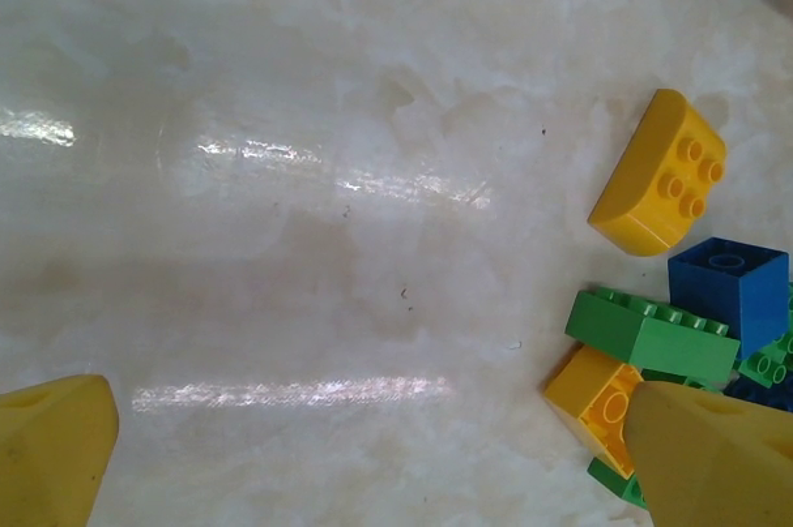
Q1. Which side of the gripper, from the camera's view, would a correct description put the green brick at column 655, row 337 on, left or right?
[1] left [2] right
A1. 2

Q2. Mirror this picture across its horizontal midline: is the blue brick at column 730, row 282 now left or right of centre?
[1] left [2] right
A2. 2

